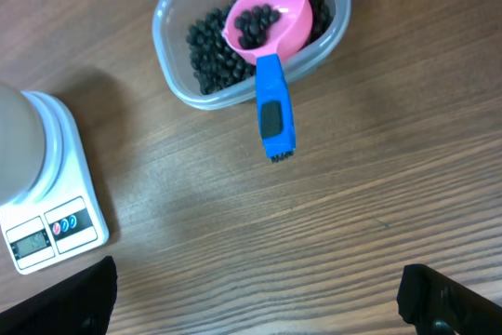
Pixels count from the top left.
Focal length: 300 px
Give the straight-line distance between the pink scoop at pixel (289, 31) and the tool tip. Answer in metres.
0.190 metres
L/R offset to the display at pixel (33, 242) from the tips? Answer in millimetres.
290 millimetres left
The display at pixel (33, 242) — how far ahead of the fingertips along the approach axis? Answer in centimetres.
22.9 centimetres
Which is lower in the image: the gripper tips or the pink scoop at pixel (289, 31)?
the gripper tips
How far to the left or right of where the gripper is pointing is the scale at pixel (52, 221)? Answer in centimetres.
25.9 centimetres left
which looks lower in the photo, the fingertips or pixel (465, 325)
pixel (465, 325)
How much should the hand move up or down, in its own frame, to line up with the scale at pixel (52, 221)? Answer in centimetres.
14.2 centimetres down
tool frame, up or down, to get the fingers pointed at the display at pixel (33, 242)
down
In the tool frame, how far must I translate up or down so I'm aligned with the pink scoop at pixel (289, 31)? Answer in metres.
0.070 metres up
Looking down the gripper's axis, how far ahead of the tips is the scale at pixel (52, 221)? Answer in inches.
9.1 inches
